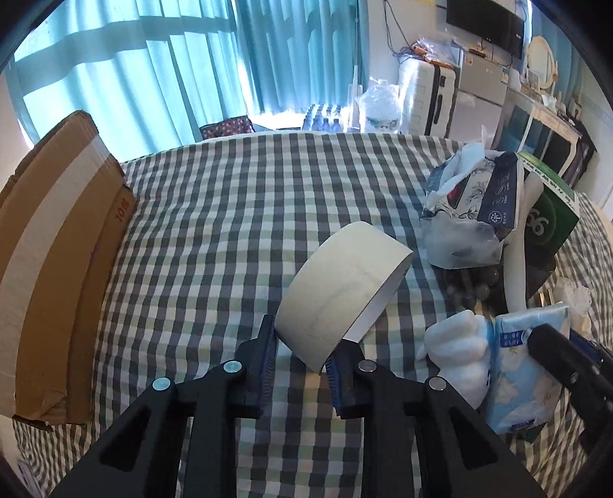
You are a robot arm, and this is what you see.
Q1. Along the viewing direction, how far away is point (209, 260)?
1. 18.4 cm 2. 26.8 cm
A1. 1

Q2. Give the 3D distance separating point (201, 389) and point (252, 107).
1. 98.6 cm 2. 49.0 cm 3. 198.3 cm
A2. 3

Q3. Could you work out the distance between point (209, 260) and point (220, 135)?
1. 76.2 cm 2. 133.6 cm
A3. 2

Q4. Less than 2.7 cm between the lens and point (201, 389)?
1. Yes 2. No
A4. 2

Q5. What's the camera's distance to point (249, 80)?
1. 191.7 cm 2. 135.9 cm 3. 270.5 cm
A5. 2

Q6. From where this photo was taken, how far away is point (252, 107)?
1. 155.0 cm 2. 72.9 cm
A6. 1

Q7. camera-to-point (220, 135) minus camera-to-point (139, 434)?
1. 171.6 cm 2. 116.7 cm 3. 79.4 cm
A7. 2

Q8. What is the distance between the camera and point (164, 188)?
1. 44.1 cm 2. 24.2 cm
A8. 2

